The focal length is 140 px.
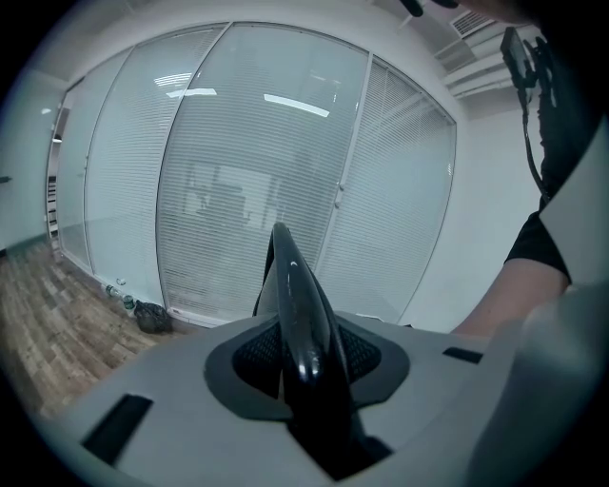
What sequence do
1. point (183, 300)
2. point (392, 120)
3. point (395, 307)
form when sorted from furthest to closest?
point (395, 307) → point (183, 300) → point (392, 120)

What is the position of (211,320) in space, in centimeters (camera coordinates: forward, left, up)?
(94.6, 74.3, -61.8)

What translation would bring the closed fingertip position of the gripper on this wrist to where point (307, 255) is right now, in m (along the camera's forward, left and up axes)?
(0.828, -0.009, -0.031)

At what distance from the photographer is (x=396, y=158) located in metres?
0.837

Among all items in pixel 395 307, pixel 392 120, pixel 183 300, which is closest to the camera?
pixel 392 120

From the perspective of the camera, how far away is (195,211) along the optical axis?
2.423 feet

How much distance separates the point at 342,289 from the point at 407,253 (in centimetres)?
65.5

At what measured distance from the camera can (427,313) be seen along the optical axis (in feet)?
3.800

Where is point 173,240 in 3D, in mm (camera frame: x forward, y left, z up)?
(751, 862, 16)

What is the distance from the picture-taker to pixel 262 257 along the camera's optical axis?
0.890 m

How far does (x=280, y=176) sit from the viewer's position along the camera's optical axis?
0.775 meters

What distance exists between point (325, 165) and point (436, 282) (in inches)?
60.33

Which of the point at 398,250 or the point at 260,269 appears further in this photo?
the point at 398,250

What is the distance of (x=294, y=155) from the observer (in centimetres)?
75.3

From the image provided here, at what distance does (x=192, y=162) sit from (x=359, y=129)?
3.417 ft

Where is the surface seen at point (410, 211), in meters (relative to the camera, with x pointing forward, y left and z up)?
(0.973, -0.829, 0.245)

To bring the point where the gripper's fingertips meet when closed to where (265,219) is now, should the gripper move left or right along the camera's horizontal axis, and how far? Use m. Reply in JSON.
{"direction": "left", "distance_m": 0.246}

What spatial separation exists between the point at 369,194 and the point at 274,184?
61.1 cm

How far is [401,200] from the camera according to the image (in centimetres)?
93.2

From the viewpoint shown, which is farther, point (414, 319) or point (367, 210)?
point (414, 319)

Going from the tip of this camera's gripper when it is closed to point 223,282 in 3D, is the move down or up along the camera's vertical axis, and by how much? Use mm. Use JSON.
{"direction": "down", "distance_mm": 217}

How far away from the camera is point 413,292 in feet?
4.115

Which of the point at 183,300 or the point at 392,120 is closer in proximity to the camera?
the point at 392,120

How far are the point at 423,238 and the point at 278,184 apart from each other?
1.285 m

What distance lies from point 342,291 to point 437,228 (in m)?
1.097

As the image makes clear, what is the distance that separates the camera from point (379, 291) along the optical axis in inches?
44.79

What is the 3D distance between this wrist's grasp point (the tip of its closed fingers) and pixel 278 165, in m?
0.827
